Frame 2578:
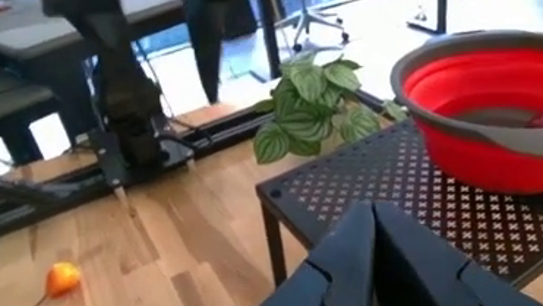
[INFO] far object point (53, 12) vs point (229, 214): Point (229, 214).
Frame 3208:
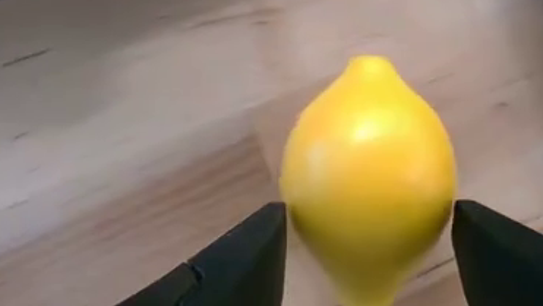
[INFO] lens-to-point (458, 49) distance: 136 mm.
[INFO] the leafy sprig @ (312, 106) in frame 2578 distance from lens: 640 mm.
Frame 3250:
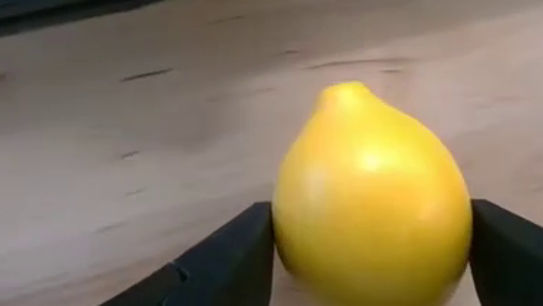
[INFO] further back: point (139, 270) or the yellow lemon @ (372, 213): Point (139, 270).
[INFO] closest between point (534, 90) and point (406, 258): Point (406, 258).
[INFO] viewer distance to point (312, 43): 124 mm.
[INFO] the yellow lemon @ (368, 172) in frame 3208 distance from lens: 102 mm.
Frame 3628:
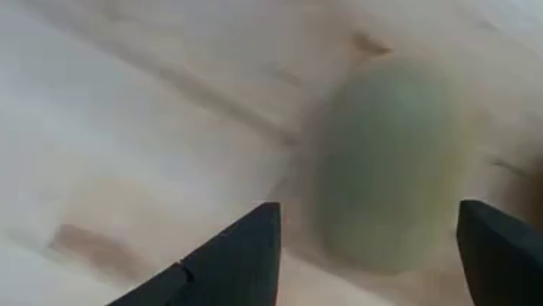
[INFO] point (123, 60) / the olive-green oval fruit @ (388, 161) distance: 101 mm.
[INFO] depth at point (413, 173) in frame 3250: 86 mm.
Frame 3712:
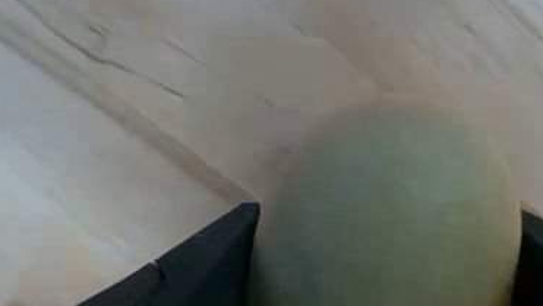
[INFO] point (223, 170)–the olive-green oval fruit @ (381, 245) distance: 60 mm.
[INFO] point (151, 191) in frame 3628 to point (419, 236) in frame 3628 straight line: 105 mm.
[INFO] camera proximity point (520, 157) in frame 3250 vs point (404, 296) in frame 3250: Point (404, 296) in frame 3250.
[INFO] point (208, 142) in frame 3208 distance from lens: 137 mm.
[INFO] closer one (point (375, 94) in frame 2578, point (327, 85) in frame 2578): Point (327, 85) in frame 2578.
